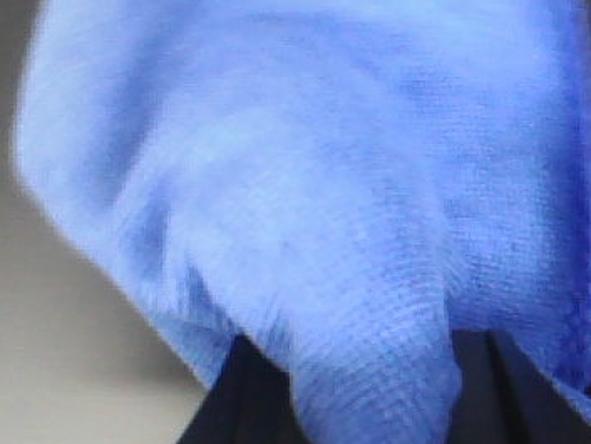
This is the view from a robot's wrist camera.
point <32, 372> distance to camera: 17 cm
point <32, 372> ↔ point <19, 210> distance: 3 cm
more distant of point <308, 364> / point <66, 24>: point <66, 24>
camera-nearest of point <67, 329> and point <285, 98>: point <285, 98>
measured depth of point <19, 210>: 17 cm
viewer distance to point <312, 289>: 10 cm
